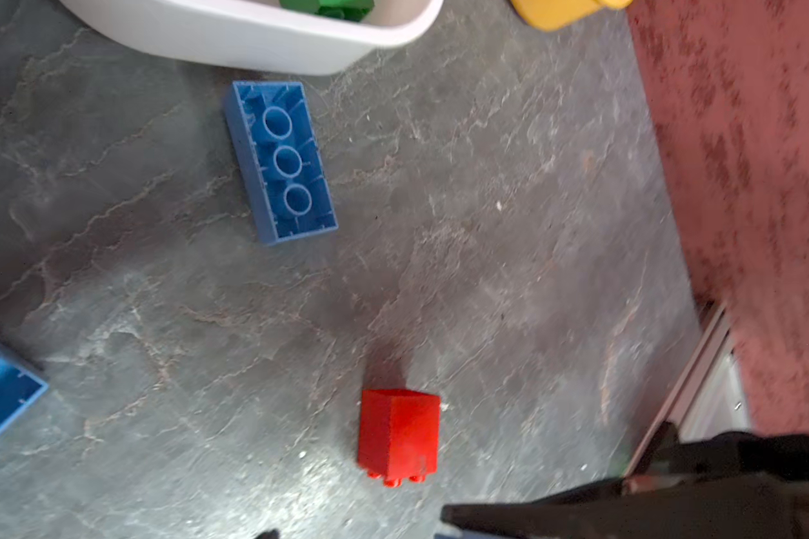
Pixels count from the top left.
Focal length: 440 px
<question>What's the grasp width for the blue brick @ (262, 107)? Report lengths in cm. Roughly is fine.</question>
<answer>4</answer>
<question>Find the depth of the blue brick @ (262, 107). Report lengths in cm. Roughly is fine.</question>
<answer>20</answer>
